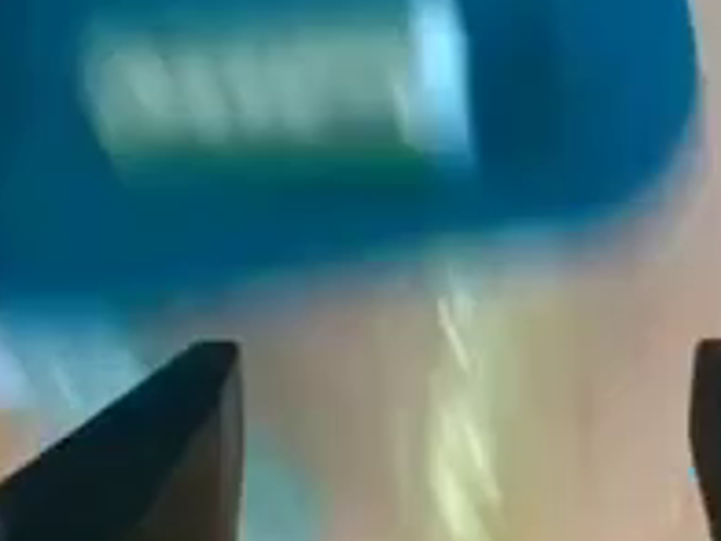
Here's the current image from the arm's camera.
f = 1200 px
**Question:** How much deeper does pixel (347,64) sit in the image than pixel (399,259)?
**Answer:** Roughly 4.2 cm

**Question:** Looking at this photo, what's the depth of pixel (660,79)?
**Answer:** Roughly 14.5 cm

**Question:** Which object lies further away from the lens, pixel (564,377) or pixel (145,425)?
**Answer:** Pixel (564,377)

**Question:** Tell me the distance from the viewpoint to pixel (97,524).
**Answer:** Roughly 7.1 cm

**Question:** How far is pixel (277,480) from me, looking through this camera?
**Answer:** Roughly 22.2 cm

